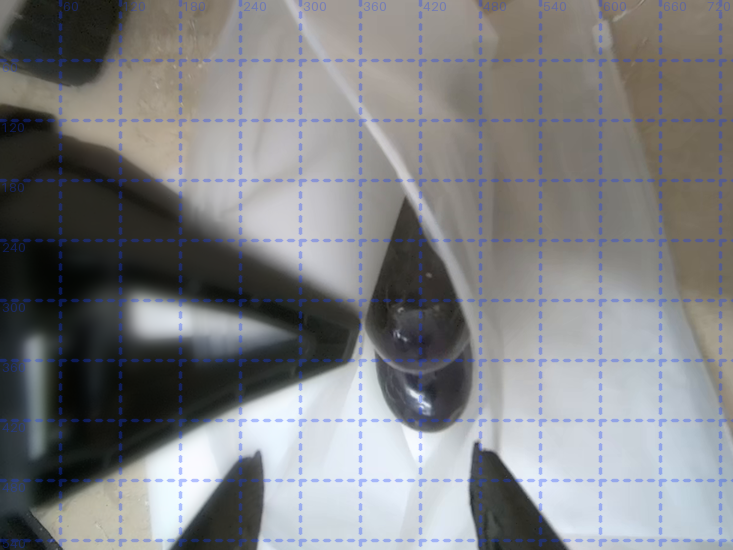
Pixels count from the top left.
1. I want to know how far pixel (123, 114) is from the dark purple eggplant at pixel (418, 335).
353 mm
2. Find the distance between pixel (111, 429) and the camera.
97 mm
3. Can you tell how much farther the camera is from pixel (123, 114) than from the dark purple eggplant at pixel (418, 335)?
225 mm
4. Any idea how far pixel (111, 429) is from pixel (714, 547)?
236 mm
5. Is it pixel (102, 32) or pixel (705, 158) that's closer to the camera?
pixel (705, 158)
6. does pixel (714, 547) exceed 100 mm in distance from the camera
yes
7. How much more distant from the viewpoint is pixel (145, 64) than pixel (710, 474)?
159 mm
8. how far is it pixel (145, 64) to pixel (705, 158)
399 mm
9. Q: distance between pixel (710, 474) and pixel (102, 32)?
500 mm
